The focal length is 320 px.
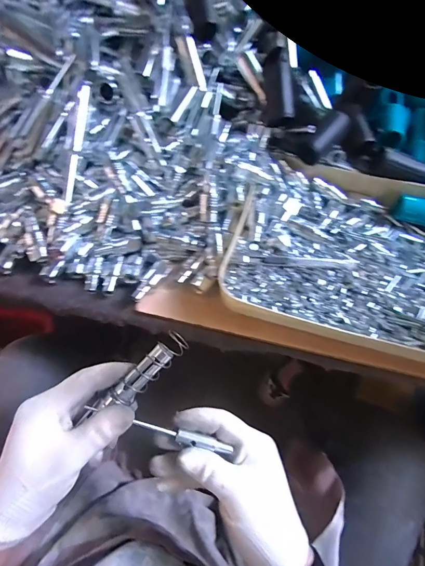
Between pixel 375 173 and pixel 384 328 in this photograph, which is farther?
pixel 375 173

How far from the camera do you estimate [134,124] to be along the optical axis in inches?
14.78

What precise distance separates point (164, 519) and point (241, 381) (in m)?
0.41

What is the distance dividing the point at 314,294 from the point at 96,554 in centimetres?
34.2

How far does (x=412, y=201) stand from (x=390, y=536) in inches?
15.46

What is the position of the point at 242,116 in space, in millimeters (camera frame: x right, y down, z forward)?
(41, -223, 424)

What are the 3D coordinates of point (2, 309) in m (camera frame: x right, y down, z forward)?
(-0.511, 0.064, 0.771)

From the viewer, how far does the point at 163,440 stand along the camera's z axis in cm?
27.6

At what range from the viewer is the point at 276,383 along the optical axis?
81.1cm

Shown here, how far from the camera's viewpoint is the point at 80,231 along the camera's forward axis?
0.36m

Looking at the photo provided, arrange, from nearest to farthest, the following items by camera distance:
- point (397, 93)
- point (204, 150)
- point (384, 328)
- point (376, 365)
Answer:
point (384, 328)
point (376, 365)
point (204, 150)
point (397, 93)

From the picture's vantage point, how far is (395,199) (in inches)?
15.52

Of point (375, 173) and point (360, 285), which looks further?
point (375, 173)

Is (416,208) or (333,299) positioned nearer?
(333,299)

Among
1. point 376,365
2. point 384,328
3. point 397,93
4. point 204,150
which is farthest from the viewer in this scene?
point 397,93

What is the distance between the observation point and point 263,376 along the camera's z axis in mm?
823

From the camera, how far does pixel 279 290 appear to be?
332mm

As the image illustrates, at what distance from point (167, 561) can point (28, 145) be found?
0.47 meters

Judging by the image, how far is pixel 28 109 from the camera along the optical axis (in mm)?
372

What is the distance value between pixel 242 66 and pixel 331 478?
1.757ft

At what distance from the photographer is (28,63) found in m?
0.39

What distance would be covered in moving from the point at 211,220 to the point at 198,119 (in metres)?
0.12

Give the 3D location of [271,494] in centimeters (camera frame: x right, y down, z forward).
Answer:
(4.9, 17.4, 26.1)
